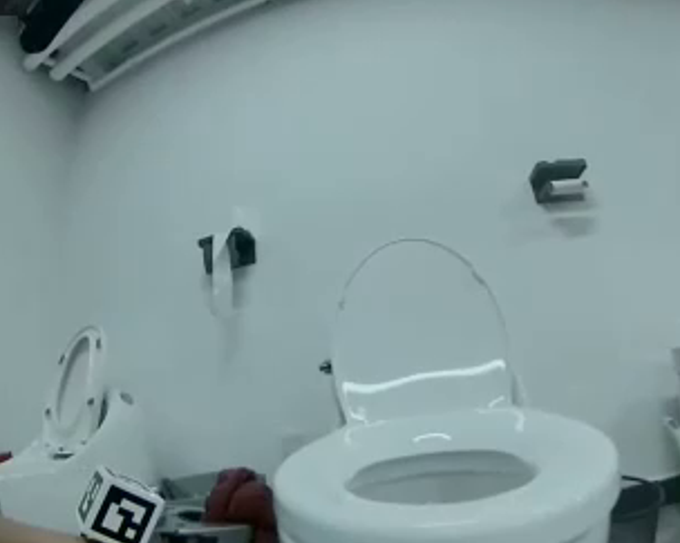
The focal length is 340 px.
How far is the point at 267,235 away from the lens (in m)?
1.247

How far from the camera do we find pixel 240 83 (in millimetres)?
1559

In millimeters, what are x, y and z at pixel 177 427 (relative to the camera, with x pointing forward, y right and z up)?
(1094, -621, -560)

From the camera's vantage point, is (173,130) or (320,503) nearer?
(320,503)

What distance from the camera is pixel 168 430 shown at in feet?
3.606

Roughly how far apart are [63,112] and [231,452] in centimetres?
229.4

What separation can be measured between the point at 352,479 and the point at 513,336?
2.554ft

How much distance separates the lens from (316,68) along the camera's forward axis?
147.3 cm

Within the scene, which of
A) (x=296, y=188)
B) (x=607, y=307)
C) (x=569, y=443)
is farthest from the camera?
(x=296, y=188)

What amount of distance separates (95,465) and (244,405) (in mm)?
519

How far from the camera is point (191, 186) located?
1.424 metres

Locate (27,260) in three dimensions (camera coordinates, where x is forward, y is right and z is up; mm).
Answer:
(1382, -1549, 168)

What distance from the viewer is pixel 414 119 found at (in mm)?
1268

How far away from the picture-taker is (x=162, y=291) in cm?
129.3

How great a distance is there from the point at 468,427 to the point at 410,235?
74.3cm

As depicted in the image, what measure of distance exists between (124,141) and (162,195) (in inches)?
21.98

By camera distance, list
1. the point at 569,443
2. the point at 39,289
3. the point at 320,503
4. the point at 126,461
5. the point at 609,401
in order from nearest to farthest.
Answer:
1. the point at 320,503
2. the point at 569,443
3. the point at 126,461
4. the point at 609,401
5. the point at 39,289

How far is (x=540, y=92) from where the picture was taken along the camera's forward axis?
1208 mm

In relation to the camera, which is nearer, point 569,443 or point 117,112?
point 569,443

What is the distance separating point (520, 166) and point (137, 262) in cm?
153.0

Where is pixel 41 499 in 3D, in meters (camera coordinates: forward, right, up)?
(0.493, -0.703, -0.467)

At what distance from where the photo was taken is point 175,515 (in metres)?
0.300

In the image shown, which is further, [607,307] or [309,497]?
[607,307]
